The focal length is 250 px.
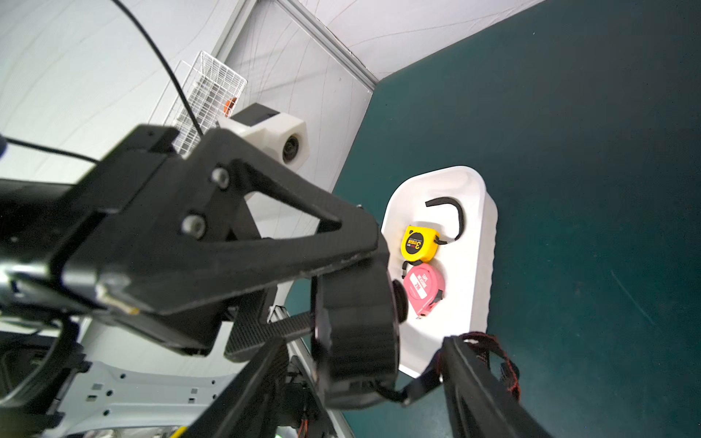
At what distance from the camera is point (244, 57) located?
1.976 feet

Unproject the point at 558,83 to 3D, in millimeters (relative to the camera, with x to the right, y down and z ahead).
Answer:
(284, -171, 345)

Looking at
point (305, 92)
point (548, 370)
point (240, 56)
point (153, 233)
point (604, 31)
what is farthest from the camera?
point (305, 92)

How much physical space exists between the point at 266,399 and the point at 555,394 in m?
0.279

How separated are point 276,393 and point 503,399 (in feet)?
0.244

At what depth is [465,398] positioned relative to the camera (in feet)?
0.226

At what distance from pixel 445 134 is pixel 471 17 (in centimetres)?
24.1

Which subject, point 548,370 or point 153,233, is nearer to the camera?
point 153,233

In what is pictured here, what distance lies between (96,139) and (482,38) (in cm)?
80.7

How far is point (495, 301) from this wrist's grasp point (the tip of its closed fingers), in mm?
267

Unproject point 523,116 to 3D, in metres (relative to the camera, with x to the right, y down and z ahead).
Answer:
(0.248, -0.134, 0.364)

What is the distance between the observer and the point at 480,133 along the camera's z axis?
0.413 metres

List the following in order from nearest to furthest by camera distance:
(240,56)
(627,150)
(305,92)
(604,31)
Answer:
(627,150) < (604,31) < (240,56) < (305,92)

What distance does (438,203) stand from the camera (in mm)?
407

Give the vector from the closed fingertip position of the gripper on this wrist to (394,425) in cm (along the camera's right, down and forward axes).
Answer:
(5.1, 21.4, 23.5)

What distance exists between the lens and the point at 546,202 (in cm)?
29.8

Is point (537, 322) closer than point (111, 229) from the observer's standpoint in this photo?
No

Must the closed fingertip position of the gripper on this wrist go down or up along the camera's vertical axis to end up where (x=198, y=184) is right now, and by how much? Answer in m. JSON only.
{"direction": "up", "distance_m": 0.059}

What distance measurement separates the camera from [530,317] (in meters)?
0.266

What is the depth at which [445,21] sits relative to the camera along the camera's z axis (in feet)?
1.733

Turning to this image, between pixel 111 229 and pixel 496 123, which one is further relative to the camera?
pixel 496 123

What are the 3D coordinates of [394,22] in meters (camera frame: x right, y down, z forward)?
(0.090, -0.418, 0.576)

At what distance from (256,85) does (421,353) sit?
656 mm

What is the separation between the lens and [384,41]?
0.632 meters

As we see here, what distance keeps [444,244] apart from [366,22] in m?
0.545

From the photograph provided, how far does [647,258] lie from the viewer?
21.9 centimetres

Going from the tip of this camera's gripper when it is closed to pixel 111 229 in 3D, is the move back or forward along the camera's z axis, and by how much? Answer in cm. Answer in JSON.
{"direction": "back", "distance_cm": 1.8}
